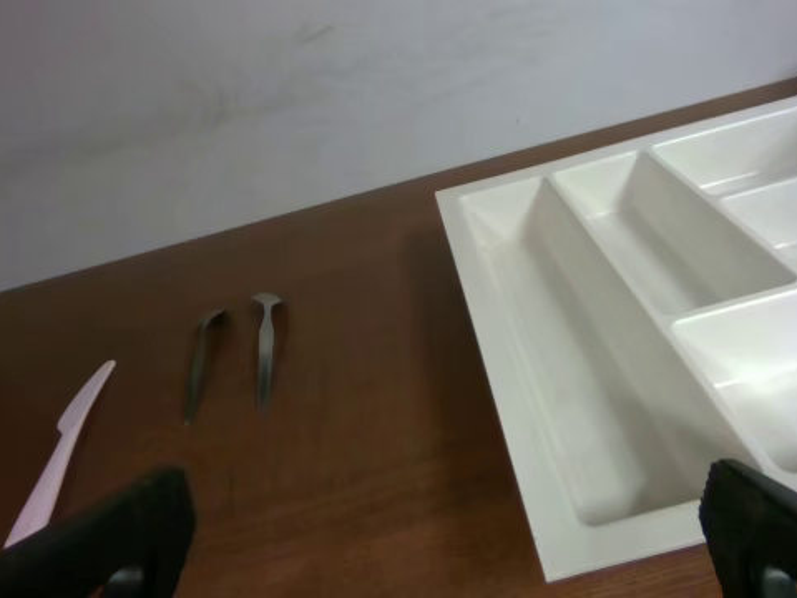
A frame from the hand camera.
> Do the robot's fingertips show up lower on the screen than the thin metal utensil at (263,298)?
Yes.
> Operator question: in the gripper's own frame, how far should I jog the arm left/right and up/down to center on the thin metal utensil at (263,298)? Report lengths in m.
It's 0.167 m to the left and 0.135 m down.
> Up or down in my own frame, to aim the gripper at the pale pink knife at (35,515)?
To aim directly at the pale pink knife at (35,515), the end effector must shift, in its own frame, down.
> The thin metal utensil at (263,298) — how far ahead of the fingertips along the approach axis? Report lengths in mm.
Estimated 357 mm.
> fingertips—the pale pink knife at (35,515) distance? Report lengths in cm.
36.3 cm from the fingertips.
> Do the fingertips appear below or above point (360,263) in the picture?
In the picture, the fingertips are below point (360,263).
